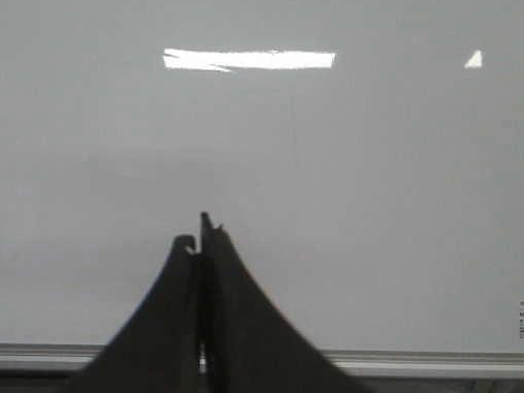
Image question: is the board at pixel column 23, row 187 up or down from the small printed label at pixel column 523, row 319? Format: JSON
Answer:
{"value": "up"}
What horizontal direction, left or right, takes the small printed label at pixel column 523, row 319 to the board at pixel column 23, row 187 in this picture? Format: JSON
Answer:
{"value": "left"}
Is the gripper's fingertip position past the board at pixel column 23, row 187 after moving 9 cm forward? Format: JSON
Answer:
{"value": false}
